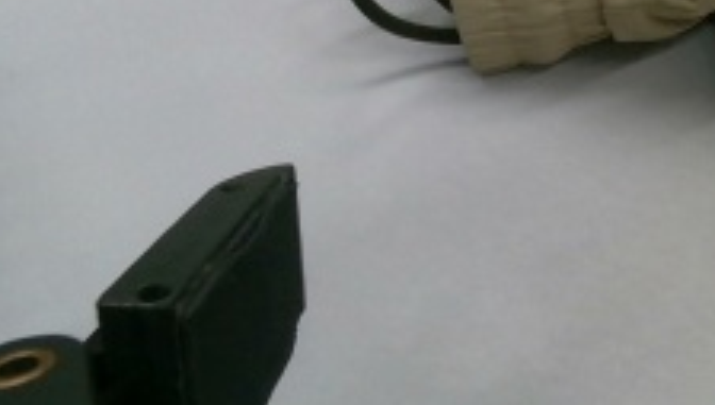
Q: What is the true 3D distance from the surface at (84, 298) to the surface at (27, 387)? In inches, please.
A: 5.0 inches
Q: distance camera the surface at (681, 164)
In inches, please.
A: 8.0 inches
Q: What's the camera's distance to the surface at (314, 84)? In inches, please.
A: 9.4 inches
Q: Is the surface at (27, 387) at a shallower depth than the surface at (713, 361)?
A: yes
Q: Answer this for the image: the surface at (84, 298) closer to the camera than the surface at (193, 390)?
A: no
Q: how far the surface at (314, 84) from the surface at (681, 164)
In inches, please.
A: 4.8 inches
